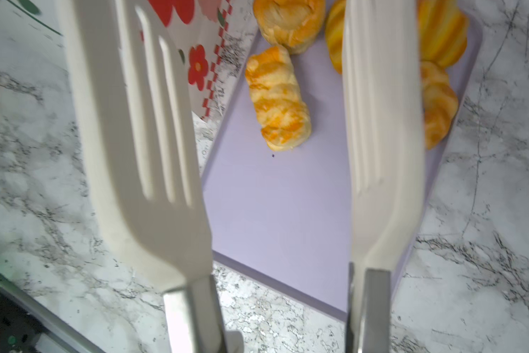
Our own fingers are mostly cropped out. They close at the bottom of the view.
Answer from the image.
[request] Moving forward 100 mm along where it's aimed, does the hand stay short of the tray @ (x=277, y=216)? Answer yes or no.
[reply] Yes.
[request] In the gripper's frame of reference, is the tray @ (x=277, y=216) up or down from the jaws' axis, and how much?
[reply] Down 6.4 cm.
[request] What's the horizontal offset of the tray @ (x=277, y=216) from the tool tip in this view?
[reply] Left 2.0 cm.
